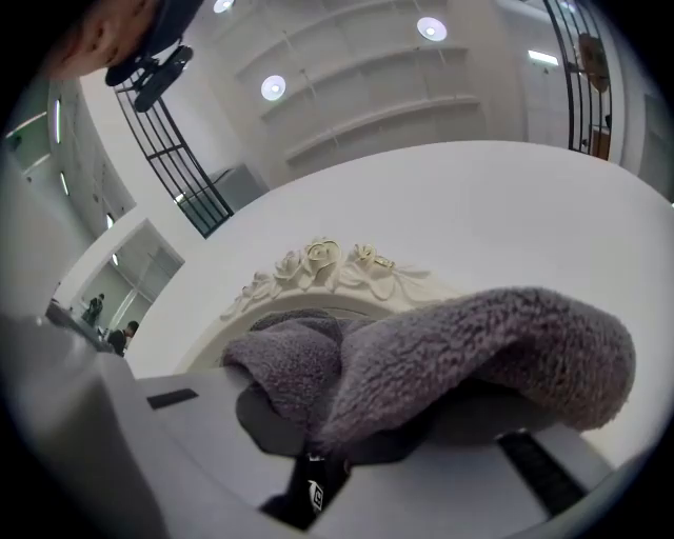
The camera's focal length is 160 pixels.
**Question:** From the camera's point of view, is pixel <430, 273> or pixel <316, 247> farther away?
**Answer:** Pixel <316, 247>

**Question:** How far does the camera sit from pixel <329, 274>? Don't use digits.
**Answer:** Eighteen centimetres

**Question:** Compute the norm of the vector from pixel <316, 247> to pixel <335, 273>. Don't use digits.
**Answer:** Five centimetres

